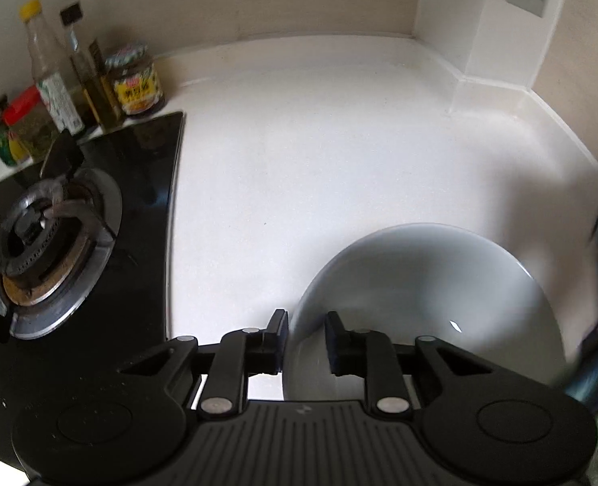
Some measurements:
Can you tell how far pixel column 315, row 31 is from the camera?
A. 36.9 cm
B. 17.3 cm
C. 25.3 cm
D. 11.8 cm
A
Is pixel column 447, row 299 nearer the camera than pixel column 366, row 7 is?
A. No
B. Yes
B
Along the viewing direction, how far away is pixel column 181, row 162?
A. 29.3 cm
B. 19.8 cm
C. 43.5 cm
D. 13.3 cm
A
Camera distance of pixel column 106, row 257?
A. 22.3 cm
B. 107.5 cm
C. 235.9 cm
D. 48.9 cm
A
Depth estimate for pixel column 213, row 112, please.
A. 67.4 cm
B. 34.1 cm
B
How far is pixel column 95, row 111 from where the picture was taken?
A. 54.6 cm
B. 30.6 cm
B
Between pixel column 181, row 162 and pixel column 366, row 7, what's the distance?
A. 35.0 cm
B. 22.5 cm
A
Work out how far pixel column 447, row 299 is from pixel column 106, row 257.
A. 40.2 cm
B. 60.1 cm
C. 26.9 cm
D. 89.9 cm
C
